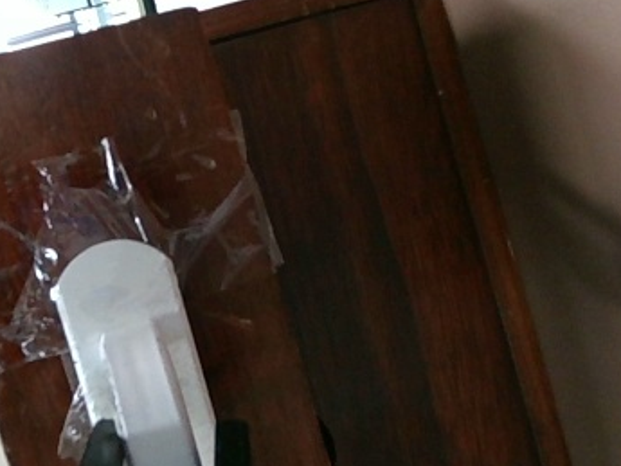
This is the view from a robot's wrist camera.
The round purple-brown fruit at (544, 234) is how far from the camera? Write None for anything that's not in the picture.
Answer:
None
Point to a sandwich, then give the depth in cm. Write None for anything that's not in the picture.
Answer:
None
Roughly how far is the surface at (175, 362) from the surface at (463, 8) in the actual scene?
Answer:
19.3 cm
